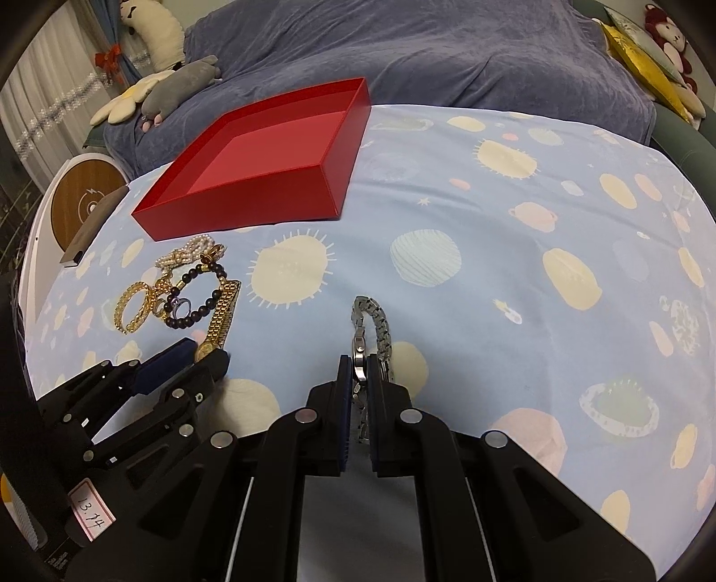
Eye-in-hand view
Query: How much larger is the depth of the point at column 452, row 96 than that of the silver watch seen at column 374, row 327?
Result: 43.1 cm.
Query: How much larger is the depth of the point at column 402, row 237 than that of the point at column 396, row 475?
Result: 11.9 cm.
Query: How much larger is the depth of the point at column 129, row 259 than that of the point at column 312, row 262?
Result: 7.0 cm.
Query: Please report the distance between the lens and the point at column 235, row 211.
Result: 21.1 cm.
Query: How much distance separates the camera from the point at column 211, row 209?
Result: 21.1 cm.
Query: Could you work out the distance between the point at column 129, row 259 and the silver watch seen at column 374, row 327?
Result: 32.3 cm.
